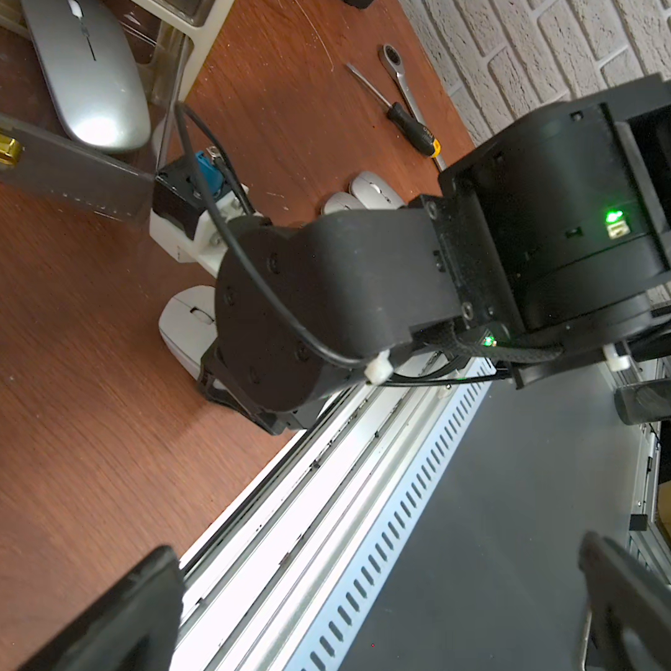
If every pixel's y were replaced by height minus y, which side would the silver mouse near (88, 64) land on, left or right?
Left
If the silver mouse near (88, 64) is the target, is a rightward correction in the camera view the wrong move?
Yes
